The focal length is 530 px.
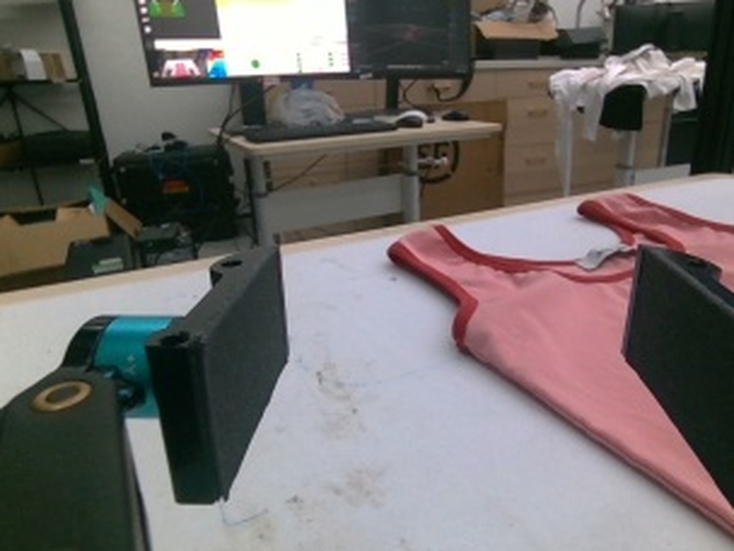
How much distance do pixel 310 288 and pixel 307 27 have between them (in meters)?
1.51

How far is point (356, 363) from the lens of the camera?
265 mm

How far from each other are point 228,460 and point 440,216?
224.3cm

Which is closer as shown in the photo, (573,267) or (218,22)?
(573,267)

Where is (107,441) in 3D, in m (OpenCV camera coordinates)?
(-0.028, 0.018, 0.060)

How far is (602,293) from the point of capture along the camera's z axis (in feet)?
1.05

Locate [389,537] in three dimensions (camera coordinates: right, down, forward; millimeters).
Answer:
(7, 82, 164)

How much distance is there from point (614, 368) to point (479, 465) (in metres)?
0.10

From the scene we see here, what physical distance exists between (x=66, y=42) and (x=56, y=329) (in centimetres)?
286.6

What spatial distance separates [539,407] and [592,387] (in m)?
0.03

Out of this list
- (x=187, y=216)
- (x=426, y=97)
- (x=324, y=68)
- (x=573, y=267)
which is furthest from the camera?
(x=187, y=216)

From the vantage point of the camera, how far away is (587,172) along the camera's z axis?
7.770ft

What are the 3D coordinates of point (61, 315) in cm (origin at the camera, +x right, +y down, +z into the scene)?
(-19.2, 2.5, 34.7)

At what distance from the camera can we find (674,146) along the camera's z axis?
2.06 metres

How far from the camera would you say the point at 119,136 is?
2.78m

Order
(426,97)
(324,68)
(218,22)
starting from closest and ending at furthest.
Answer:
1. (218,22)
2. (324,68)
3. (426,97)

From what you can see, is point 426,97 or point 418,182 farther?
point 426,97

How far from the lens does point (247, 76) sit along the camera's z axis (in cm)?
162.0

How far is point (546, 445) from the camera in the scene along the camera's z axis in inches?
7.74

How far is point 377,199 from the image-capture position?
6.726ft

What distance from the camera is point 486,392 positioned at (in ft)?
0.76

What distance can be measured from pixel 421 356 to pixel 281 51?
1.58 meters

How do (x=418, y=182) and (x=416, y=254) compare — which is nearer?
(x=416, y=254)
